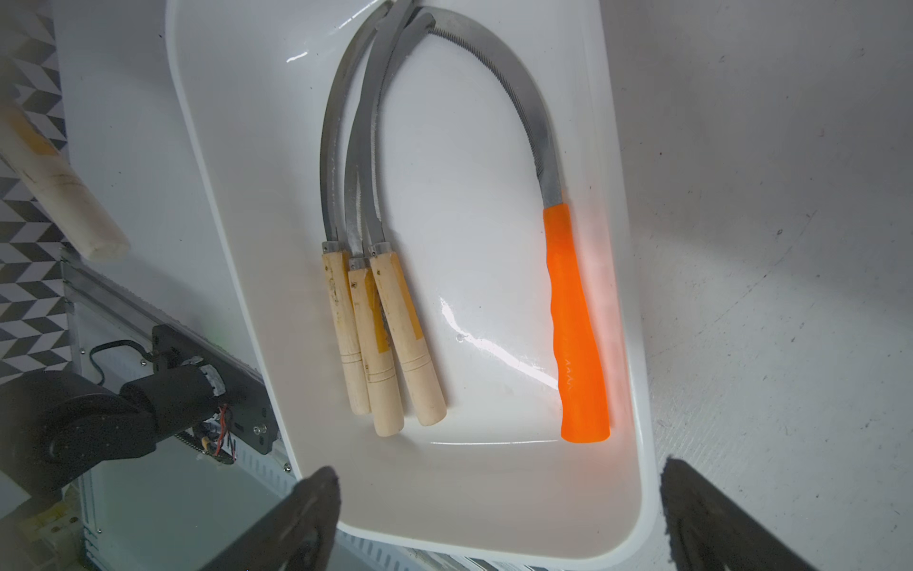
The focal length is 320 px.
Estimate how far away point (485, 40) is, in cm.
18.6
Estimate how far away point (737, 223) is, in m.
0.169
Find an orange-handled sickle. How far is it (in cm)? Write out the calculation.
Location: (581, 385)
Opposite edges: (565, 204), (586, 442)
Apparent span = √((586 - 565)² + (442 - 204)²) = 239 px
Actual span ≈ 13.7 cm
Depth = focal length × actual span / apparent span = 320 × 13.7 / 239 = 18.3 cm
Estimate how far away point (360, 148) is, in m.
0.226
